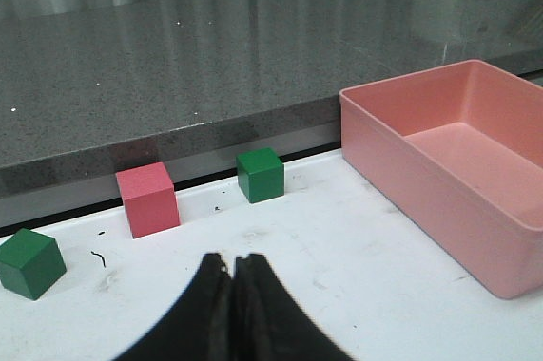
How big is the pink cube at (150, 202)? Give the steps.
True span: about 8.1 cm
Edge pixels: (140, 167), (158, 231)
Span in the image = sqrt((158 - 140)^2 + (231 - 167)^2) = 66 px
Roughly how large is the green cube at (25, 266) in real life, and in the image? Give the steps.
True span: about 7.1 cm
Edge pixels: (2, 284), (55, 243)
Span in the image = sqrt((55 - 2)^2 + (284 - 243)^2) = 67 px
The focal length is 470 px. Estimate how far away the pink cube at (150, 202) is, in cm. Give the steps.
Depth = focal length * true span / span in the image = 470 * 8.1 / 66 = 57.7 cm
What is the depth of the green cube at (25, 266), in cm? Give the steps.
Depth = focal length * true span / span in the image = 470 * 7.1 / 67 = 49.8 cm
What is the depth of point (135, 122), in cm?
60.4
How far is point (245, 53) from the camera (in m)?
0.790
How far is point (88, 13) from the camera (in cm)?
104.2
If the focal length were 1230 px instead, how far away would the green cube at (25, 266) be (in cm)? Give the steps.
Depth = focal length * true span / span in the image = 1230 * 7.1 / 67 = 130.3 cm
